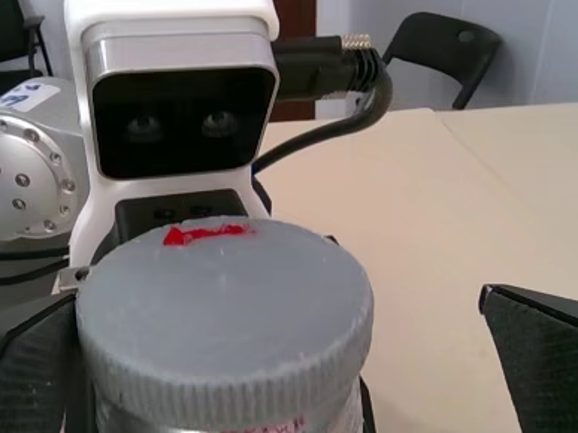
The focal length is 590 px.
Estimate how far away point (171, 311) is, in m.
0.088
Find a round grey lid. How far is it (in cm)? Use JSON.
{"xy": [221, 323], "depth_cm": 8.4}
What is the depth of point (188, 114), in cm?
13.1
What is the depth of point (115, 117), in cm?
12.8
